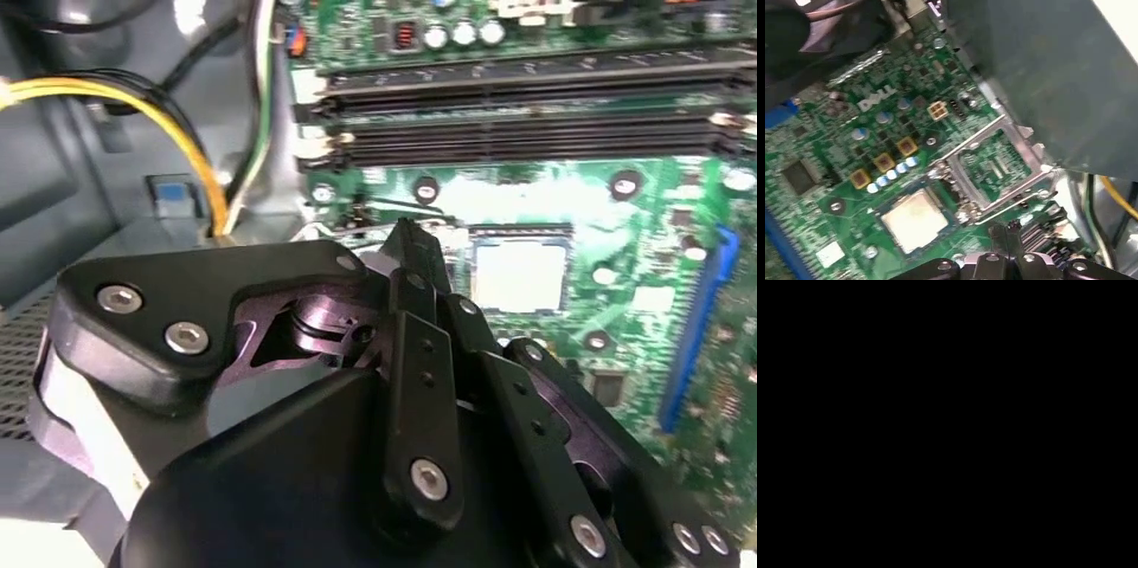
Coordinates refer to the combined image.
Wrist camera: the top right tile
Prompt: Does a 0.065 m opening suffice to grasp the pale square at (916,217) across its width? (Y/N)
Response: Y

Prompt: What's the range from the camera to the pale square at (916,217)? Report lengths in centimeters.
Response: 19 cm

